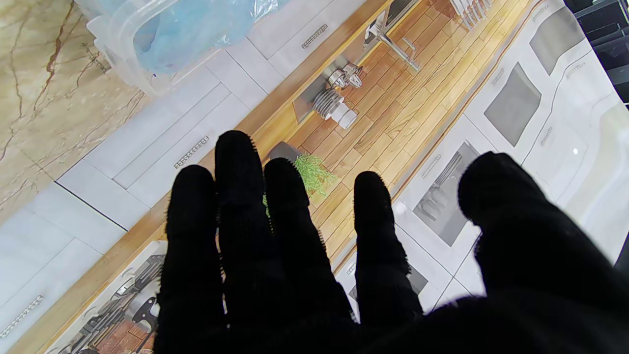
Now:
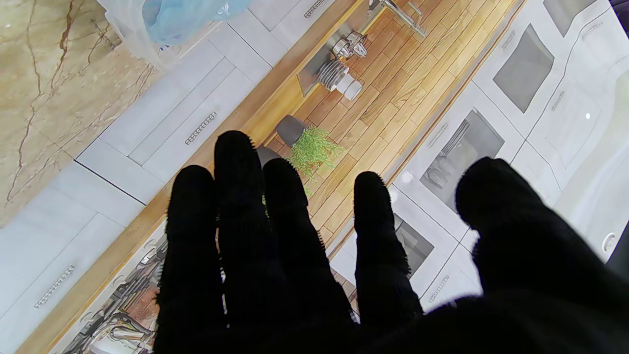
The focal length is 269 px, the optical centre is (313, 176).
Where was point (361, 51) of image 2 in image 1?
[357, 82]
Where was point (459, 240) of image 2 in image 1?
[453, 274]
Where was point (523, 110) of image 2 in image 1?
[513, 144]
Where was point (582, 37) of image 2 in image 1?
[566, 76]
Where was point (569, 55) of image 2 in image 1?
[555, 93]
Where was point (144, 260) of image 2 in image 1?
[121, 291]
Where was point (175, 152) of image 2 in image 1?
[163, 175]
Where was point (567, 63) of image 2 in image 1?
[553, 100]
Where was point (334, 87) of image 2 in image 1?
[329, 116]
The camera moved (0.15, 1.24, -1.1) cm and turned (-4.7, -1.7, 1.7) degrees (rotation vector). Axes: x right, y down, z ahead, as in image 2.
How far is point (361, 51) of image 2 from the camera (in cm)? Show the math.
Same point in image 1: (357, 82)
Lens distortion: small
With the camera's turn undone = (357, 82) rotated by (4.7, 1.7, -1.7) degrees = (364, 54)
Disparity in x = 364 - 361 = 3 px, too small to triangulate
Depth by eye: about 57.7 cm
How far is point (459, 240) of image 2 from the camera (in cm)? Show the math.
Same point in image 1: (453, 274)
Lens distortion: small
With the camera's turn undone = (453, 274) rotated by (4.7, 1.7, -1.7) degrees = (462, 247)
Disparity in y = 247 - 240 = 7 px, too small to triangulate
Depth by eye: about 60.5 cm
